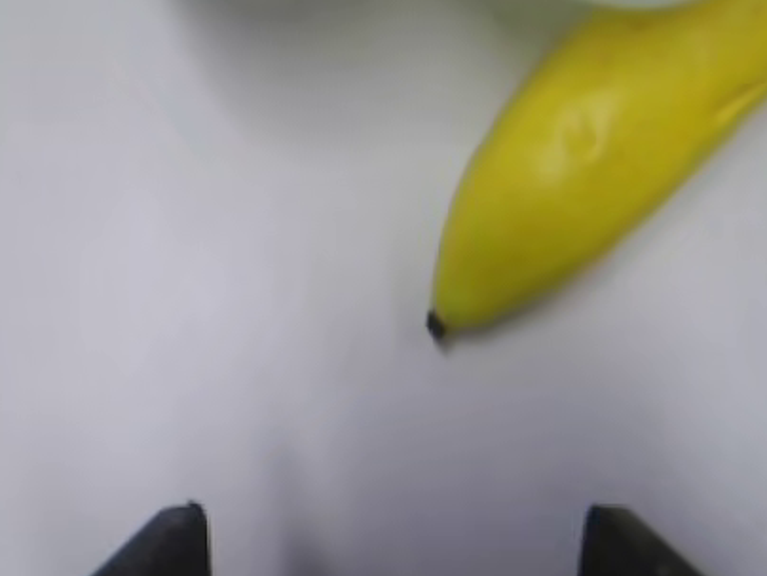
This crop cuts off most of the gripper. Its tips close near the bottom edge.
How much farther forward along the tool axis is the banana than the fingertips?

56 mm.

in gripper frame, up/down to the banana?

Up 52 mm.

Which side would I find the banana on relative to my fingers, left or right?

Right.

